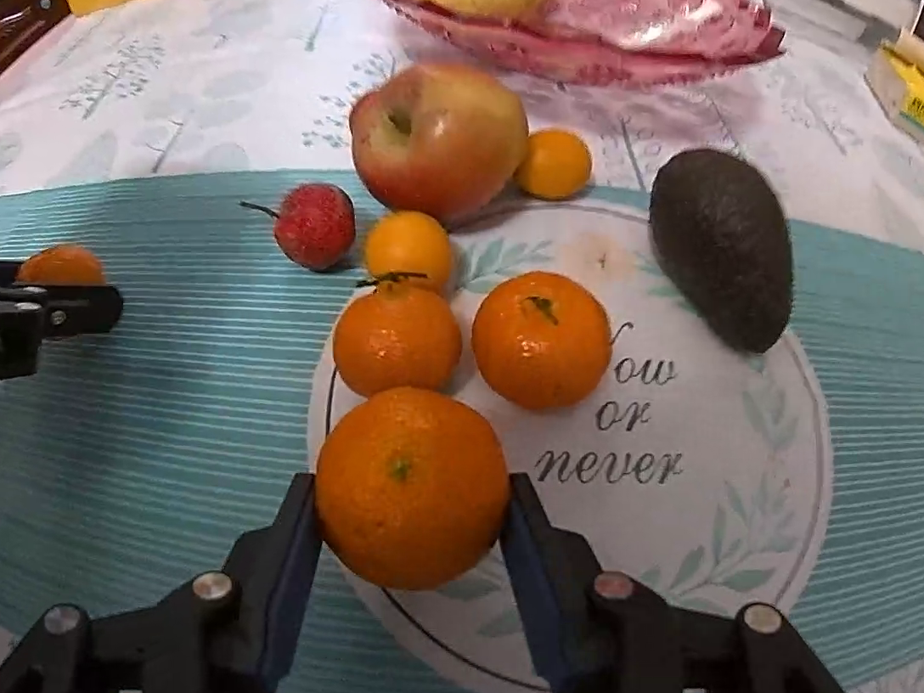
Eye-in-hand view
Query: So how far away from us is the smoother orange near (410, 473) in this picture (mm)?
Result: Depth: 99 millimetres.
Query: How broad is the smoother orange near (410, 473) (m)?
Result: About 0.041 metres.
